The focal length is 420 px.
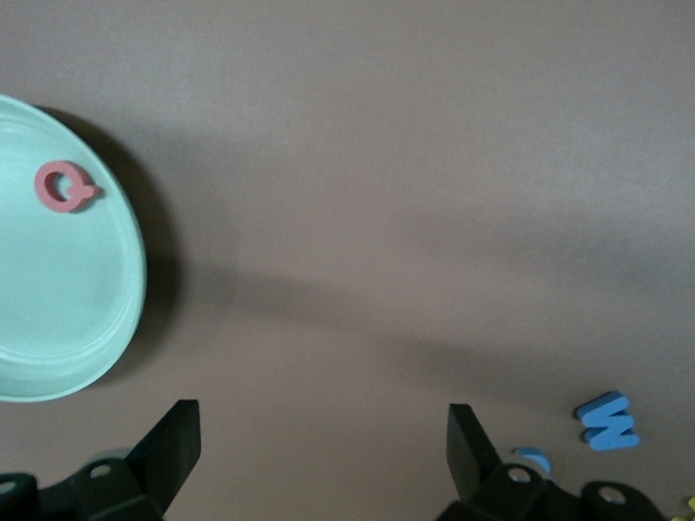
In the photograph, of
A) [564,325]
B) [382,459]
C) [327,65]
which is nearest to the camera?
[327,65]

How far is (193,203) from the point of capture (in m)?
0.27

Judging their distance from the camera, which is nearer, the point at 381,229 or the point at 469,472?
the point at 469,472

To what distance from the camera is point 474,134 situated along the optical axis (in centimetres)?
25.0

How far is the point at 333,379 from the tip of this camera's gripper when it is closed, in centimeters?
13.1

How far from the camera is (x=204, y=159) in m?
0.26

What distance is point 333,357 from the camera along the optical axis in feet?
0.95

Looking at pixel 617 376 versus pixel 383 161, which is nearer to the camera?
pixel 383 161

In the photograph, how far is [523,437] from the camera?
29.4 centimetres

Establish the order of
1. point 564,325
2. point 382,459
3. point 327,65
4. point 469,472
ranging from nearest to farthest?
point 469,472, point 327,65, point 564,325, point 382,459

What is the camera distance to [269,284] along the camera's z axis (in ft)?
0.92

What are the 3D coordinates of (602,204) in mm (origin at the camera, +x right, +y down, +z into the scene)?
(153, -37, 254)

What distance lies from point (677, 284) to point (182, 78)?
0.33 meters

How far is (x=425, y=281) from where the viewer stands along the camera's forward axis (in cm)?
27.3

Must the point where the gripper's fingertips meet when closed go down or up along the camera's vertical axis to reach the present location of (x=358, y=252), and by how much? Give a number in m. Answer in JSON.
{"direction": "up", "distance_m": 0.070}

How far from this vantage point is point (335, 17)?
0.789 feet

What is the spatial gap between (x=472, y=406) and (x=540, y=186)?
15.4cm

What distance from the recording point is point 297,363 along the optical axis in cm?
29.3

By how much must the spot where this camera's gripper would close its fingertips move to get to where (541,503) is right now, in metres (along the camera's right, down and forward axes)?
(0.054, -0.007, -0.068)

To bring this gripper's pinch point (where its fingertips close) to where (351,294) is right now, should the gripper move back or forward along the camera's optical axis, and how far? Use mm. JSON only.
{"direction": "forward", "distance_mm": 114}

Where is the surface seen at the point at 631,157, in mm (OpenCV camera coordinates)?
(166, -63, 247)

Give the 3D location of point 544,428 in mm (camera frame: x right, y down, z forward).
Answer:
(135, 114, 291)

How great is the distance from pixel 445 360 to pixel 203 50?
248mm

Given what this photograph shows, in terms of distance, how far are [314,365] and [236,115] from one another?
171mm

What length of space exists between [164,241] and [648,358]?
1.079 feet

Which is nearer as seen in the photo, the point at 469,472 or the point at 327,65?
the point at 469,472

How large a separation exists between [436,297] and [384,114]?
0.391 feet
